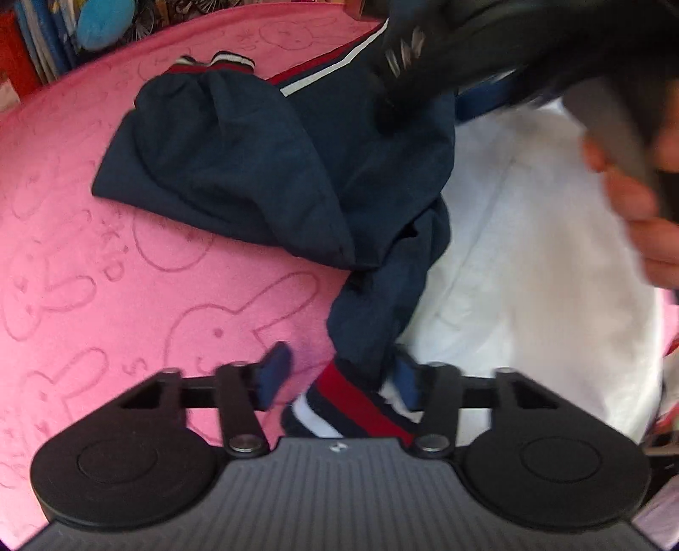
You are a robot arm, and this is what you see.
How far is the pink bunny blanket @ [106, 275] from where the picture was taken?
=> 5.6 inches
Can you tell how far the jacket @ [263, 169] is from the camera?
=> 5.9 inches
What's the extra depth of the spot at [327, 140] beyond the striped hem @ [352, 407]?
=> 1.9 inches
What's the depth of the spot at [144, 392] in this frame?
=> 3.1 inches
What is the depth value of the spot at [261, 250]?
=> 6.6 inches
